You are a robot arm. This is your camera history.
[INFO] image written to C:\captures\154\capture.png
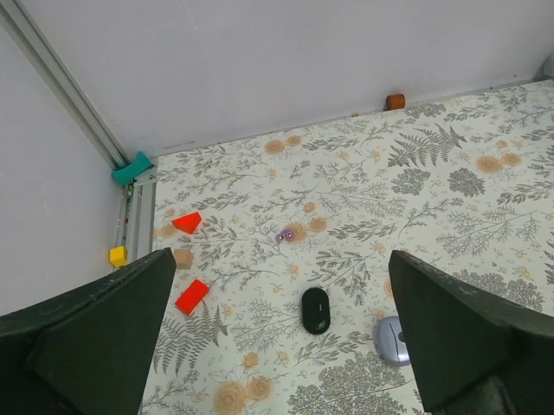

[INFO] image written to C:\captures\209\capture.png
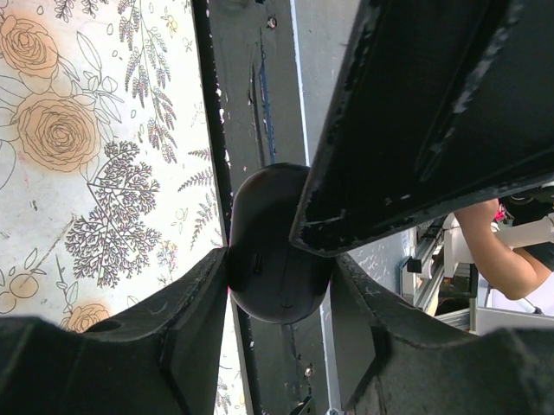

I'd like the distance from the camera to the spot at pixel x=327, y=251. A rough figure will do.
The camera is 10 centimetres from the spot at pixel x=327, y=251.
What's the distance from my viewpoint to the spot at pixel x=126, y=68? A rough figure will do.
Approximately 22 centimetres.
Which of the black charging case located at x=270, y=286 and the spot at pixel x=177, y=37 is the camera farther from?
The spot at pixel x=177, y=37 is the farther one.
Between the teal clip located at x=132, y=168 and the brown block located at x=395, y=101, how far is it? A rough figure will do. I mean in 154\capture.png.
Best guess: 54 centimetres.
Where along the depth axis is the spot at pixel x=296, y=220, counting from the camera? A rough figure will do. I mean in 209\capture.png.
10 centimetres.
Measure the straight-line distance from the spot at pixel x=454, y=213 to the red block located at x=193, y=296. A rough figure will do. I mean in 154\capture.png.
About 43 centimetres.
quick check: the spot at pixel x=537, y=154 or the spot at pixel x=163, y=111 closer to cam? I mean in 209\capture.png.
Should be the spot at pixel x=537, y=154.
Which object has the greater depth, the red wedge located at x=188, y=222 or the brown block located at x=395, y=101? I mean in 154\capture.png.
It's the brown block.
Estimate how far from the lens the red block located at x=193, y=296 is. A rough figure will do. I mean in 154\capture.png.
The camera is 57 centimetres from the red block located at x=193, y=296.
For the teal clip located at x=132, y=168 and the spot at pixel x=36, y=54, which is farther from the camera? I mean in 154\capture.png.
Probably the teal clip located at x=132, y=168.
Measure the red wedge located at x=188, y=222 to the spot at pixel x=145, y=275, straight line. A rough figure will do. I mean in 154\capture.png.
I get 52 centimetres.
